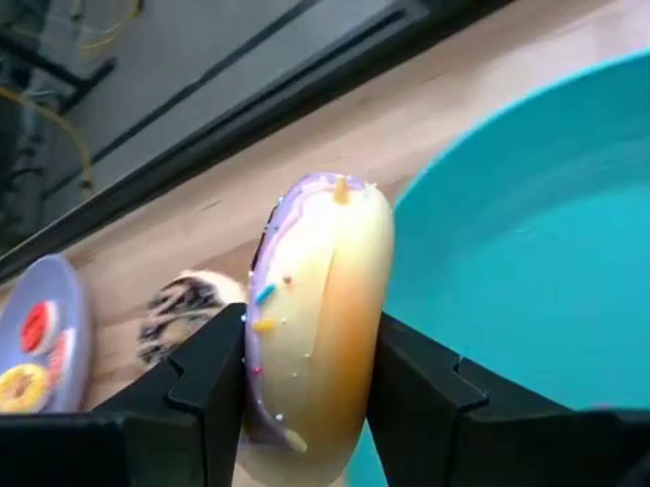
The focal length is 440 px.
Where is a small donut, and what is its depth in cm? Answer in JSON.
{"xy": [39, 330], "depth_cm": 39.1}
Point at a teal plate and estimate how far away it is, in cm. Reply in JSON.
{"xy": [539, 279], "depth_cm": 15.1}
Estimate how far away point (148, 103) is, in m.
2.387
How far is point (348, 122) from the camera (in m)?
0.236
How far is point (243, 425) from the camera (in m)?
0.090
